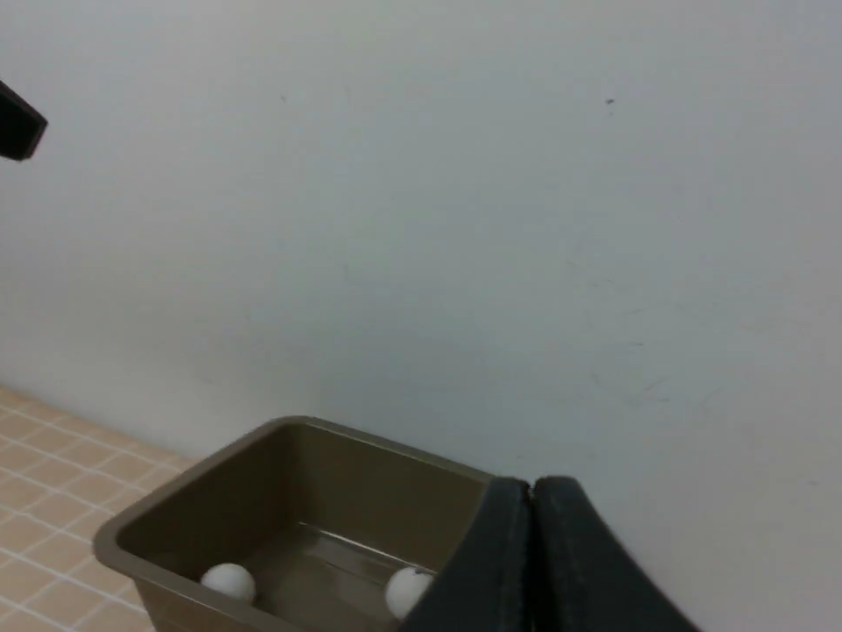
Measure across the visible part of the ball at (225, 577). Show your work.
Physical size ≈ 3.7 cm
Opposite edges: (208, 570), (254, 589)
Apparent size = √((254 - 208)² + (589 - 570)²) = 50 px
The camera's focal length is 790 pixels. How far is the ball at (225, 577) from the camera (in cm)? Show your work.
Depth = focal length × physical size / apparent size = 790 × 3.7 / 50 = 58.5 cm
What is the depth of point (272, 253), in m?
0.696
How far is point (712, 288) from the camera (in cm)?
55.0
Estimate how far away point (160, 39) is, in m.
0.674
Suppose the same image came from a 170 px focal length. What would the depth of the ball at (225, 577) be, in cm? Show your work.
Depth = focal length × physical size / apparent size = 170 × 3.7 / 50 = 12.6 cm
